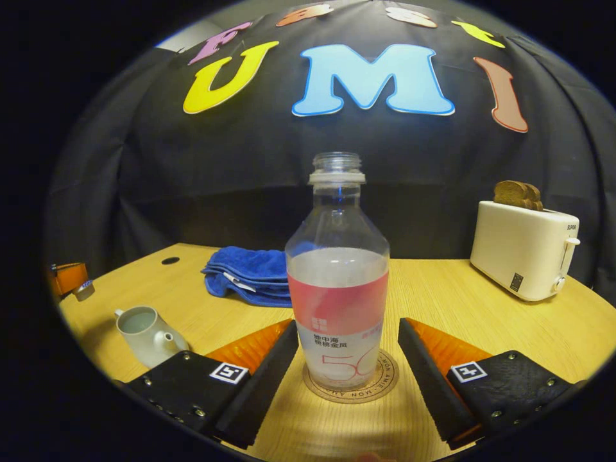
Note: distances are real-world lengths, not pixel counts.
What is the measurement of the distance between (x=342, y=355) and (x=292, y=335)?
1.55 inches

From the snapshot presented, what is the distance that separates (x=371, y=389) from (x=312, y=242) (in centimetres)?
14.3

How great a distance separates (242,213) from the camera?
1.703ft

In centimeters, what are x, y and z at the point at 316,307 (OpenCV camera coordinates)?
(0.3, 4.2, 9.6)

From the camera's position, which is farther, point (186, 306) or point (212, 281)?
point (212, 281)

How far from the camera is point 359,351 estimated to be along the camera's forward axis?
0.10m

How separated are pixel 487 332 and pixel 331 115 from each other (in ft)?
1.71

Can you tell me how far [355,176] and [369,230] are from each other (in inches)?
1.24

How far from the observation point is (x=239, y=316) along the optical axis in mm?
255

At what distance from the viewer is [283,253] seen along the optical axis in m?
0.38

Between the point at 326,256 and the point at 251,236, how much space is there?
0.46 m

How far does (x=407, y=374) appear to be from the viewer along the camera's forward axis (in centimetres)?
12.3

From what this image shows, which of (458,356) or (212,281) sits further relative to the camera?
(212,281)

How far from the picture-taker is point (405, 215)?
0.39m

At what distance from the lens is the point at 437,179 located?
0.35m

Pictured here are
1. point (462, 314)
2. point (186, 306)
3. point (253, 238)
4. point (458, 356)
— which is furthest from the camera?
point (253, 238)

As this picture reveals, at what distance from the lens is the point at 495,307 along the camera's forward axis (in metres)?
0.18

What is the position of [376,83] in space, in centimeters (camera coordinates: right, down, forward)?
(13.4, -39.0, 34.3)

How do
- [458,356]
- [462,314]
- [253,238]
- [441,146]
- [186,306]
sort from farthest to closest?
[253,238] → [441,146] → [186,306] → [462,314] → [458,356]

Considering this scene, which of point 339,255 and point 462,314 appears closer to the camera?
point 339,255

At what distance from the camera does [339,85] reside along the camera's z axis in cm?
37.2

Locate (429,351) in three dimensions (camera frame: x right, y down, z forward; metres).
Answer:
(0.062, 0.075, 0.079)

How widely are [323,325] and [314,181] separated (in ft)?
0.27
